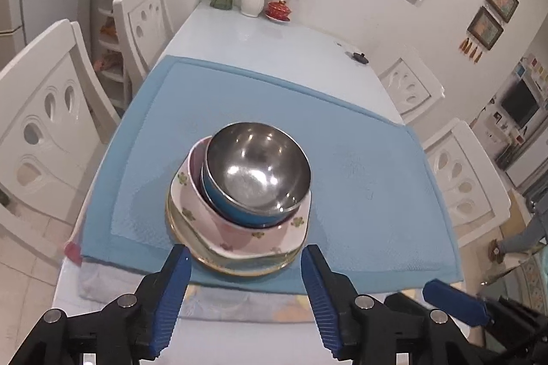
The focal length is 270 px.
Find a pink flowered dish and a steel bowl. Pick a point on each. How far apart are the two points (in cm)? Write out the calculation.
Pink flowered dish: pixel (228, 240), depth ≈ 30.5 cm
Steel bowl: pixel (254, 172), depth ≈ 29.8 cm
Offset across the image ≈ 8.4 cm
Depth offset = 30.5 − 29.8 = 0.7 cm
Distance = √(offset across the image² + depth offset²) = √(8.4² + 0.7²) = 8.4 cm
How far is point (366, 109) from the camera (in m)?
0.67
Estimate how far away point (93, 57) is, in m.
1.10
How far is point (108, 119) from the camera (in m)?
0.52
